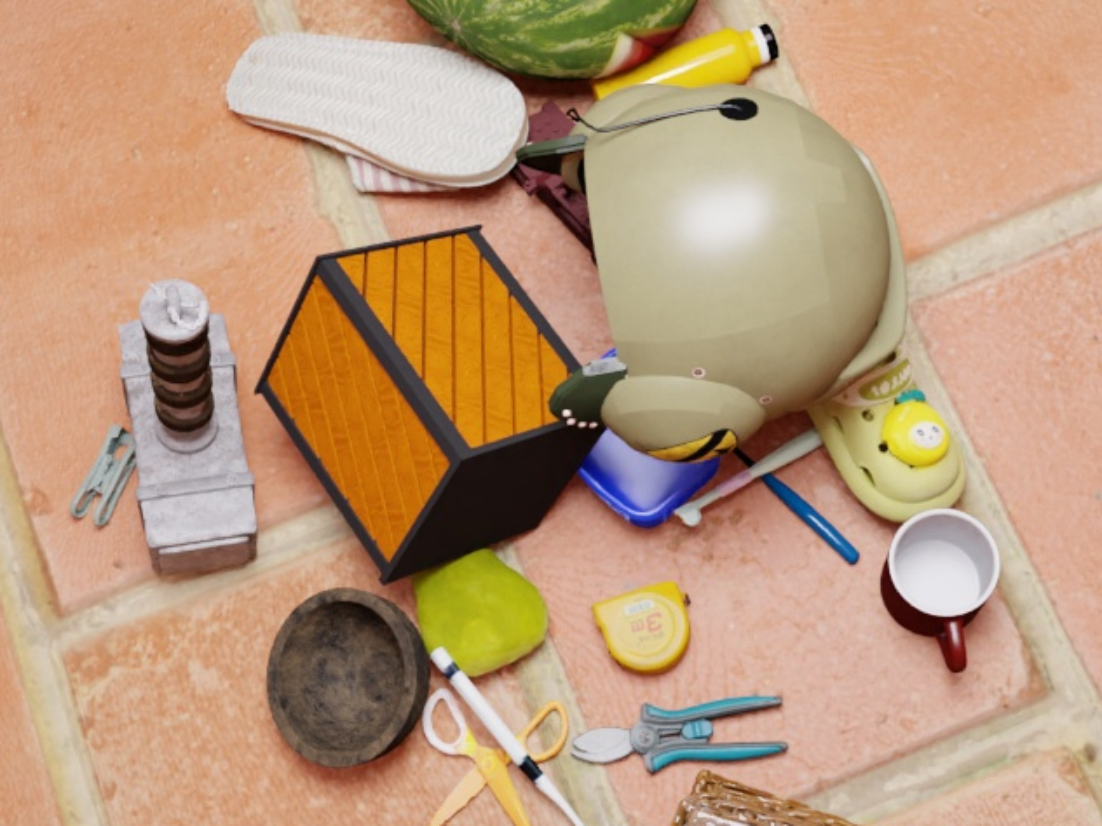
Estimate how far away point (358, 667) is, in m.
1.080
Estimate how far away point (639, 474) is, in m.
1.115
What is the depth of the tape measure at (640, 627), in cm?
111.9
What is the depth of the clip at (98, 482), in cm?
118.7
